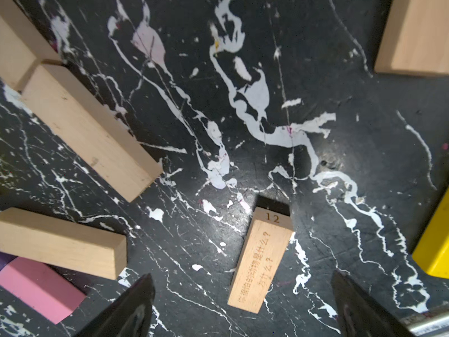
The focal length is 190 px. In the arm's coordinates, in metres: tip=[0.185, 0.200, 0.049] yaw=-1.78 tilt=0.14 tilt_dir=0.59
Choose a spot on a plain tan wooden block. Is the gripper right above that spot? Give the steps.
Plain tan wooden block: pixel (35, 236)
Where the gripper would land: (253, 240)
Offset right in the image ≈ -0.158 m
Offset up in the image ≈ -0.011 m (measured in the arm's xy plane; from this camera angle, the point appears above the landing spot)
Image right, in the arm's axes = (cos(yaw), sin(yaw)) = (cos(-1.78), sin(-1.78)) = (-0.208, -0.978)
Image up, in the arm's axes = (-sin(yaw), cos(yaw)) = (0.978, -0.208)
Move = offset right × image right + offset up × image up = -0.158 × (-0.208, -0.978) + (-0.011) × (0.978, -0.208) = (0.022, 0.157) m
Target = tip + move = (0.185, 0.200) + (0.022, 0.157) = (0.207, 0.357) m
Distance to move = √(0.022² + 0.157²) = 0.159 m
Lined up (within 0.02 m)? 0.159 ≥ 0.02, so no
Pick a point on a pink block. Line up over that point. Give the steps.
Pink block: pixel (26, 276)
Where the gripper would land: (253, 240)
Offset right in the image ≈ -0.184 m
Offset up in the image ≈ -0.049 m
Image right, in the arm's axes = (cos(yaw), sin(yaw)) = (cos(-1.78), sin(-1.78)) = (-0.208, -0.978)
Image up, in the arm's axes = (-sin(yaw), cos(yaw)) = (0.978, -0.208)
Move = offset right × image right + offset up × image up = -0.184 × (-0.208, -0.978) + (-0.049) × (0.978, -0.208) = (-0.010, 0.190) m
Target = tip + move = (0.185, 0.200) + (-0.010, 0.190) = (0.175, 0.390) m
Distance to move = √((-0.010)² + 0.190²) = 0.190 m
Lined up before moving (within 0.02 m)? 0.190 ≥ 0.02, so no
